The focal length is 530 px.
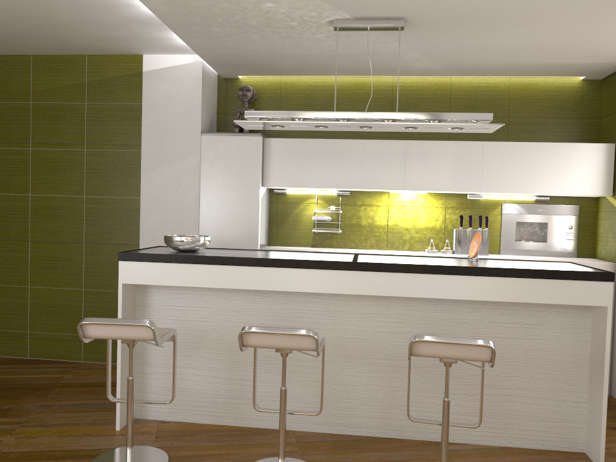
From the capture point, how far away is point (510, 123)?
15.8 ft

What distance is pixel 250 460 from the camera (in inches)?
120

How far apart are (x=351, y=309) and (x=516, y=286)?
100 cm

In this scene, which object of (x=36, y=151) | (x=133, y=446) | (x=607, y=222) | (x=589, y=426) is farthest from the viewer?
(x=36, y=151)

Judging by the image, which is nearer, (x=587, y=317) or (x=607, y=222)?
(x=587, y=317)

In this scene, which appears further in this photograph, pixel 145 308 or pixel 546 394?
pixel 145 308

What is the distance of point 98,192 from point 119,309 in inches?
69.7

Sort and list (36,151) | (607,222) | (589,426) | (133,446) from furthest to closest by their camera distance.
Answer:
(36,151) → (607,222) → (589,426) → (133,446)

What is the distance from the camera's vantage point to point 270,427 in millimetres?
3488

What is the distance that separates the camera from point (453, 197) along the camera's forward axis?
16.0 feet

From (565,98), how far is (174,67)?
3.46 metres

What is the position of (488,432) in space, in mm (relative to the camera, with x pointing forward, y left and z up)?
(3333, -1129, -1261)

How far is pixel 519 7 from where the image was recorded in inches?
124

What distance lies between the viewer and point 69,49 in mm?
4588

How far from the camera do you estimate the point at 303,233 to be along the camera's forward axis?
504 centimetres

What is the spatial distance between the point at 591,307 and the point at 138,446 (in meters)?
2.84

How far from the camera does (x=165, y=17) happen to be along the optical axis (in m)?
3.49

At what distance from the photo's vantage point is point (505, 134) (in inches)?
189

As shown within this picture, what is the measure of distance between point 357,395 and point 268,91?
295 cm

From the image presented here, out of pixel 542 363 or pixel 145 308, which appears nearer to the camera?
pixel 542 363

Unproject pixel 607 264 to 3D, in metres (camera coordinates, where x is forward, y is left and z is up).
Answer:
(4.31, -2.42, -0.27)

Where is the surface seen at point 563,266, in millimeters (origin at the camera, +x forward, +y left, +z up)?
(3338, -1602, -224)

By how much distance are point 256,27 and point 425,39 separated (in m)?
1.19
